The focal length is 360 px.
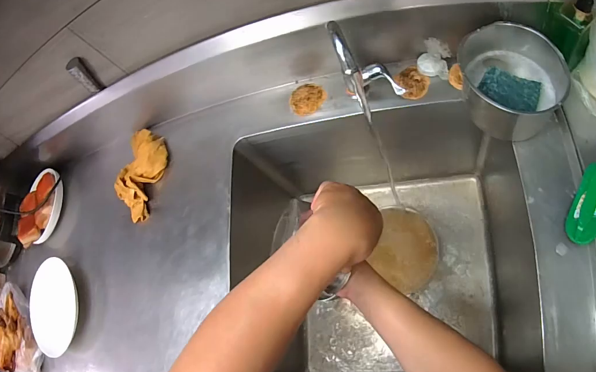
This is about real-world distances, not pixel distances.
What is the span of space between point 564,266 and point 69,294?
99.6 centimetres

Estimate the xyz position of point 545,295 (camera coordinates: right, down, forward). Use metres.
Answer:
(0.365, 0.150, 0.413)

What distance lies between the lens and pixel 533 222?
45.3 cm

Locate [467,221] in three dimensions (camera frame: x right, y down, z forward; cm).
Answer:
(42.6, 8.1, 82.6)

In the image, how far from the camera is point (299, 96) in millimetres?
677

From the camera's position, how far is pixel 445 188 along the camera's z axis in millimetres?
868

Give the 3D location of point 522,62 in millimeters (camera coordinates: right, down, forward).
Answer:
(374, -231, 497)

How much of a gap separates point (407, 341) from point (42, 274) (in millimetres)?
888

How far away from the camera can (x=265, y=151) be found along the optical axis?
30.70 inches

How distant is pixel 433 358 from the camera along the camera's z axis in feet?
1.160

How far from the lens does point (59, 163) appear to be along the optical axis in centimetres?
93.4

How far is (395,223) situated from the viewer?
762mm

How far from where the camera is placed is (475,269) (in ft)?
2.545

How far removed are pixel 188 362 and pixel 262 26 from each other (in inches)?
20.48

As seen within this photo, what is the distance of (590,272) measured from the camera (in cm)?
39.4

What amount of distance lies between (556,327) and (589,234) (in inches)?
5.87

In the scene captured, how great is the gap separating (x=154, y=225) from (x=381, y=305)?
1.683 ft
